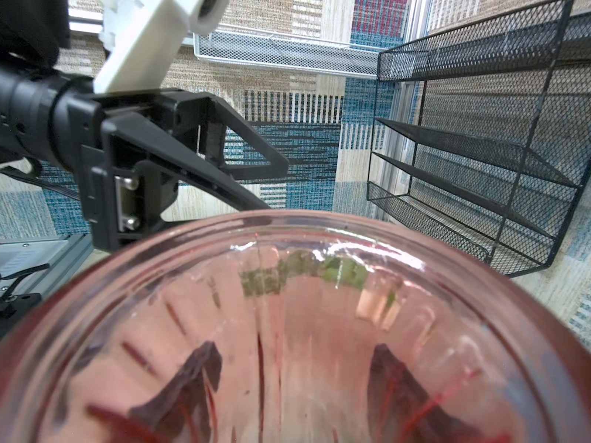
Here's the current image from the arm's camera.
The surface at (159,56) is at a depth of 0.141 metres.
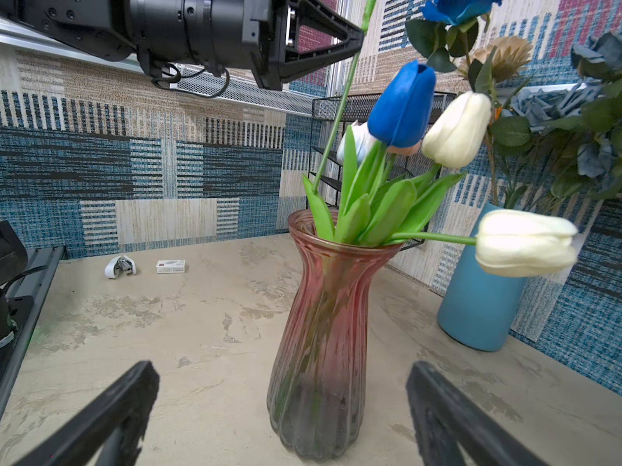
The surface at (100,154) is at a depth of 0.556 metres.
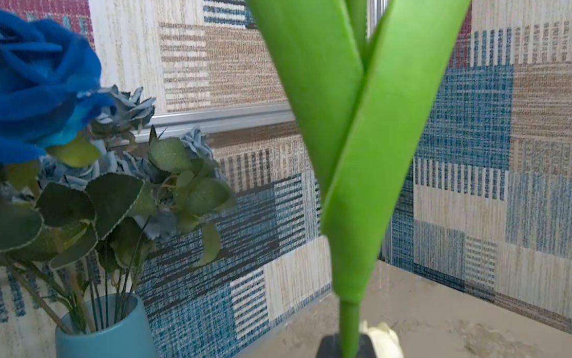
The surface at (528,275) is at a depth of 0.633 metres.
